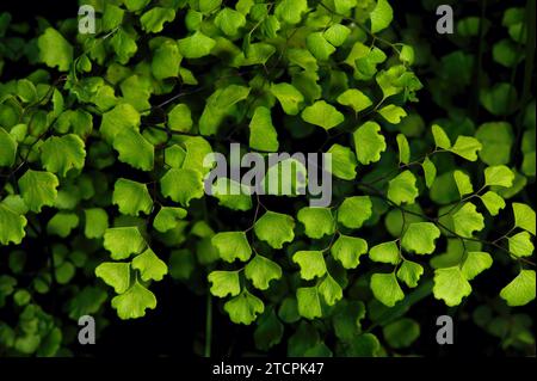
- viewer distance to the green leaflet at pixel (134, 302): 38 cm
- camera proximity the spot at (67, 303) vs the spot at (313, 42): The spot at (313, 42)
- the spot at (210, 0) camera range: 37 cm
